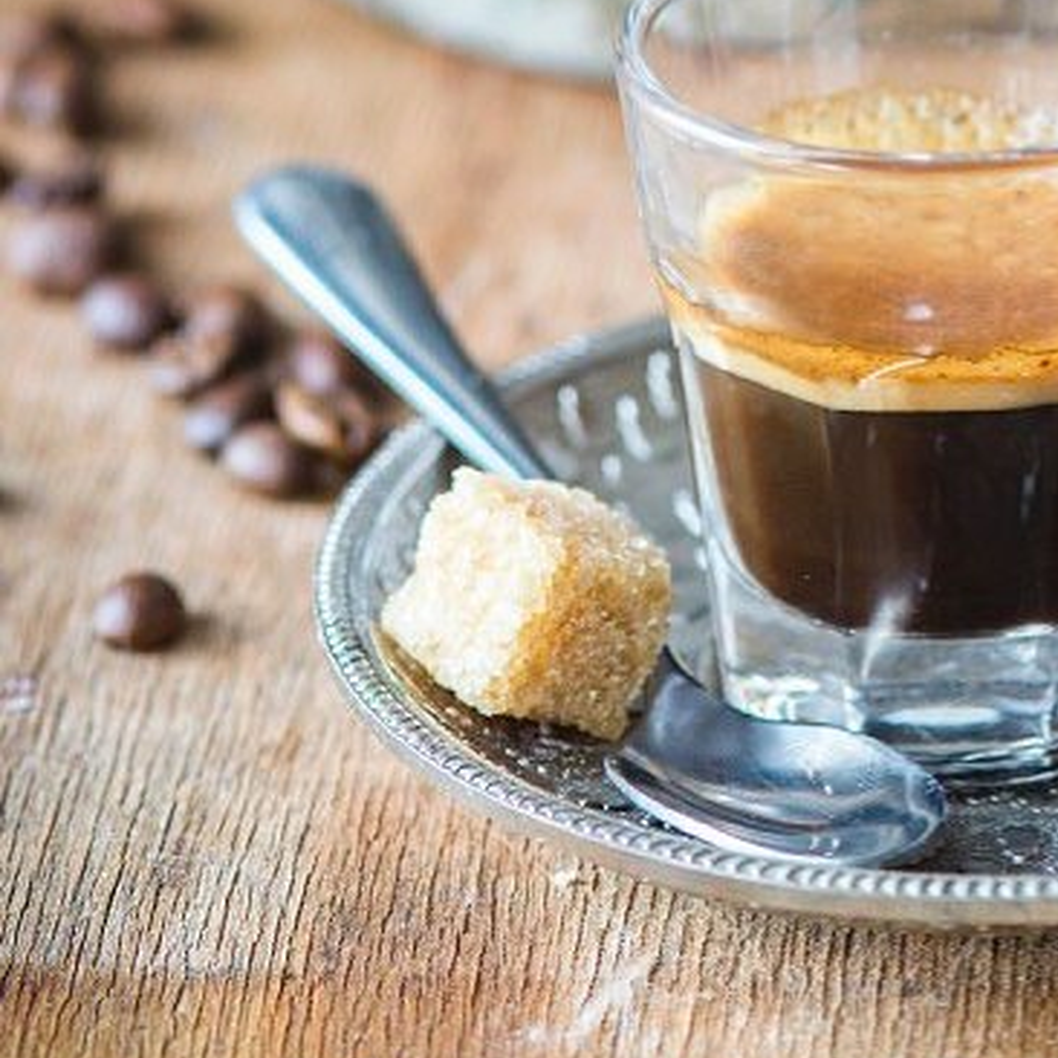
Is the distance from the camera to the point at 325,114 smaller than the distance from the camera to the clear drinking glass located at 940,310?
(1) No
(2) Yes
(1)
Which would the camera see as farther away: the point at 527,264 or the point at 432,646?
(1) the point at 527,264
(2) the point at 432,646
(1)
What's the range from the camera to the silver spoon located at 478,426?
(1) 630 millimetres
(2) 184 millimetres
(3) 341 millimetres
(1)
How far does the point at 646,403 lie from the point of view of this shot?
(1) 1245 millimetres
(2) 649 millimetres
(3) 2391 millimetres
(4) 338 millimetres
(2)
